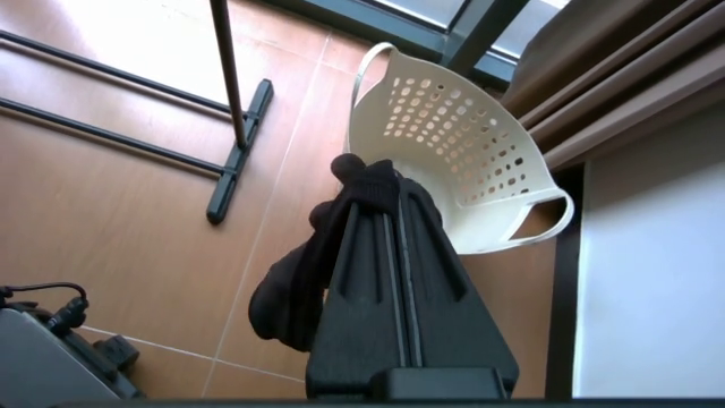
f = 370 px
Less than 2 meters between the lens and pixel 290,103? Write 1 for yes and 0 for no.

1

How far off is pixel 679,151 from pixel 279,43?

~0.990 meters

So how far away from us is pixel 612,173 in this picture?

~0.904 meters

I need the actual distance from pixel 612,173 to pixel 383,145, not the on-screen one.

~0.575 meters

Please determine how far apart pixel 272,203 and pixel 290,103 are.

~0.281 meters

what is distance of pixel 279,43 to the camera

~1.019 meters

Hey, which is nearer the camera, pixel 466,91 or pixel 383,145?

Pixel 466,91

